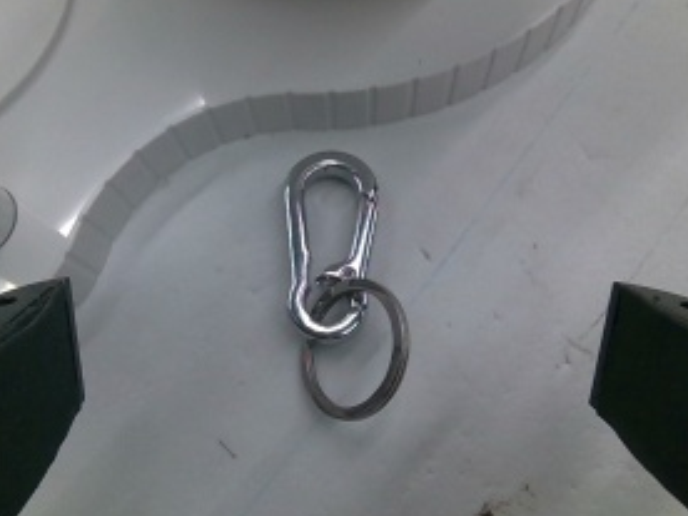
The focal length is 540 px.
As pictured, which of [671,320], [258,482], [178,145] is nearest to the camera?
[671,320]

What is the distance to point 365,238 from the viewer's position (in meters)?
0.133

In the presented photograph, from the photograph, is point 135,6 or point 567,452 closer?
point 567,452

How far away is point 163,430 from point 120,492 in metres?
0.016

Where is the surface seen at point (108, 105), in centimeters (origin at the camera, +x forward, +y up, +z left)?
(13.5, 4.0, 6.1)

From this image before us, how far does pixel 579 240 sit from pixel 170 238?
100 millimetres

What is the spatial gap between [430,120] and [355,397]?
74 millimetres

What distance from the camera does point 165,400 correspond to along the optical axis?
0.403 ft

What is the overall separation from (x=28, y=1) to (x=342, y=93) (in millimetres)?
104

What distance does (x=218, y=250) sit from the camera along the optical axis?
13.5 centimetres

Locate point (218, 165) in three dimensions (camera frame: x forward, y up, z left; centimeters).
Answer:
(14.3, 2.5, 3.4)

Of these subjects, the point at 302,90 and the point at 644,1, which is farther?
the point at 644,1

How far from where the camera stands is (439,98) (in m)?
0.144

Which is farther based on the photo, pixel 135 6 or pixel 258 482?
pixel 135 6

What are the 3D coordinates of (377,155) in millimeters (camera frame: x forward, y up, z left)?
(143, 26, -8)

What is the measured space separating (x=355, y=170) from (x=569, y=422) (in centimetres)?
7.5

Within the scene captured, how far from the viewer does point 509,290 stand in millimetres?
130

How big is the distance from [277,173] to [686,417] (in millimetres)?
100

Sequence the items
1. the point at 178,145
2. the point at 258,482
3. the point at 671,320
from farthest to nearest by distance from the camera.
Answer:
the point at 178,145 → the point at 258,482 → the point at 671,320

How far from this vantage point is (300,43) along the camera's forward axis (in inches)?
5.49

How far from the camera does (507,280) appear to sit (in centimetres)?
13.1

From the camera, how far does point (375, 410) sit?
120 mm

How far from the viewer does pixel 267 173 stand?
0.466ft
